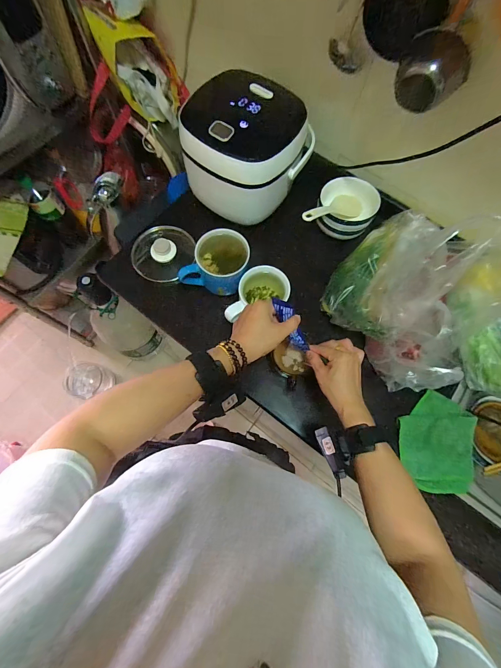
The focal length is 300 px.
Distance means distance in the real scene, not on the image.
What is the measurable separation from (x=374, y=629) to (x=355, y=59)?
70.0 cm

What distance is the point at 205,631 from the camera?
151 mm

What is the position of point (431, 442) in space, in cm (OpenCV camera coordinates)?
(32.9, 19.8, 54.4)

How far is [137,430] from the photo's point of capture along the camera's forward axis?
310mm

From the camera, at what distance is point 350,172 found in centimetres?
69.9

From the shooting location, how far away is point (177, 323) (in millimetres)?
634

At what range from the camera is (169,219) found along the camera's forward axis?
2.521ft

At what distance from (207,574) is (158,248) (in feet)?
1.834

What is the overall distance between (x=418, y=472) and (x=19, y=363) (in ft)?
4.957

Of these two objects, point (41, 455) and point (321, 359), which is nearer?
point (41, 455)

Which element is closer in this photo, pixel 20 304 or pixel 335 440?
pixel 335 440

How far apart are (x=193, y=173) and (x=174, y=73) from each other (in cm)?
39.0

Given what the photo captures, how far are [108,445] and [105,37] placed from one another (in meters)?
0.832

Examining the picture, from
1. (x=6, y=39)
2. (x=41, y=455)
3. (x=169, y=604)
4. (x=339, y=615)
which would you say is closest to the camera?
(x=169, y=604)

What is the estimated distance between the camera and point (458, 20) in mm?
376

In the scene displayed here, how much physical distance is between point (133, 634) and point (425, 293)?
49.7cm

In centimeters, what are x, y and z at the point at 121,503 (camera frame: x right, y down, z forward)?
(-8.6, 11.3, 20.0)

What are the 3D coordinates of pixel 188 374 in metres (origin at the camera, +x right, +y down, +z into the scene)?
(-0.071, 0.047, 0.344)

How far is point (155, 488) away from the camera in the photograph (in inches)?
8.28

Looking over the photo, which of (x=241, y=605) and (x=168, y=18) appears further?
(x=168, y=18)

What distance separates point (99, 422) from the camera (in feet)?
0.929

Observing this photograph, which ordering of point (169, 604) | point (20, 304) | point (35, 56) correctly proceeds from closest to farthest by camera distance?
1. point (169, 604)
2. point (35, 56)
3. point (20, 304)

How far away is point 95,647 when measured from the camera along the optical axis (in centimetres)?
13.4
